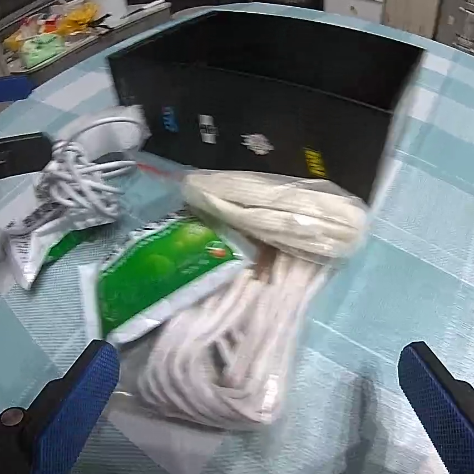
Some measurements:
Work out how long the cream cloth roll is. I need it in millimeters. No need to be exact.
Estimated 78 mm.
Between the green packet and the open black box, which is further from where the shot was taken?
Farther: the open black box
